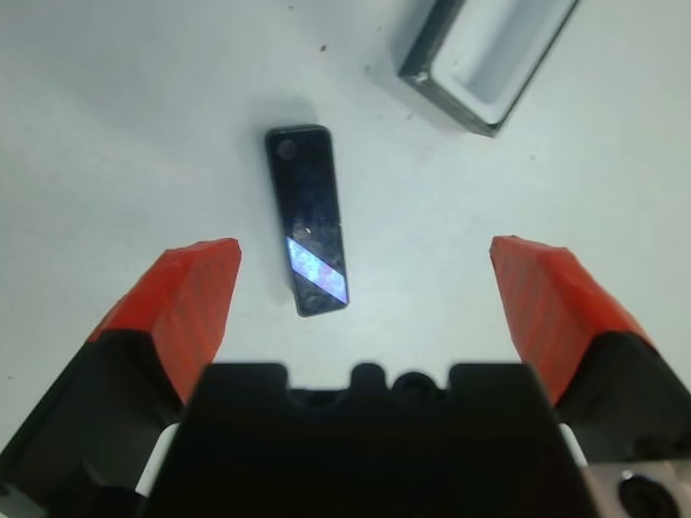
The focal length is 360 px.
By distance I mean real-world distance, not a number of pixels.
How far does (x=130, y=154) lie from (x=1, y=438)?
0.538 feet

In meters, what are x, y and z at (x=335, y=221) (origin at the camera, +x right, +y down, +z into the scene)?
(-0.004, -0.017, 0.170)

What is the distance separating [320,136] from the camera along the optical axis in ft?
0.499

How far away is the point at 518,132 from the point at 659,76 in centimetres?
9.0

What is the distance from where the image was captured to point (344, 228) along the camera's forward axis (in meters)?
0.180

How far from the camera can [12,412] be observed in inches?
6.95

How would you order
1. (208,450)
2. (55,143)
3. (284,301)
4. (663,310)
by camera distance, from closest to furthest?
(208,450) → (55,143) → (284,301) → (663,310)

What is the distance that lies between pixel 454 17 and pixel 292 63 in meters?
0.064

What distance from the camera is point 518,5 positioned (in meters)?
0.151

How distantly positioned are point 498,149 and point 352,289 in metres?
0.105

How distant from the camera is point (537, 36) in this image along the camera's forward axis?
14.5 centimetres

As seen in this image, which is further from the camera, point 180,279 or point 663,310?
point 663,310

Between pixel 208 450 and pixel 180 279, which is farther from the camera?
pixel 180 279

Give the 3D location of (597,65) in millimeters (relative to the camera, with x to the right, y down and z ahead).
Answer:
(127, -97, 178)

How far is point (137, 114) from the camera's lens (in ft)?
0.461

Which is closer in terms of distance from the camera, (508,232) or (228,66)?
(228,66)

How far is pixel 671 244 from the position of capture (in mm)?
250

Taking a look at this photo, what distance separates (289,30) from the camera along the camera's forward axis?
5.56 inches

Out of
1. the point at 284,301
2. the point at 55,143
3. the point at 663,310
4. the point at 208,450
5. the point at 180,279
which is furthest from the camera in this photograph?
the point at 663,310

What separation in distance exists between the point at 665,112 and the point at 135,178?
27.8 centimetres

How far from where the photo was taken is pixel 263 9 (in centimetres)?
13.7

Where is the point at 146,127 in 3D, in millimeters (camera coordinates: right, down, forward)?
(-76, -50, 143)

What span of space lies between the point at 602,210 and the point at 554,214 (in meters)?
0.037
